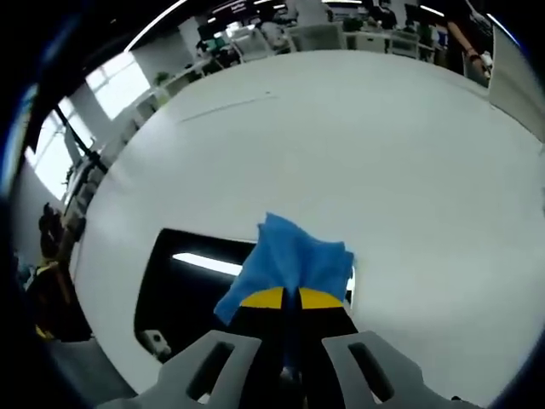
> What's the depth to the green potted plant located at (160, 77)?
2.472 m
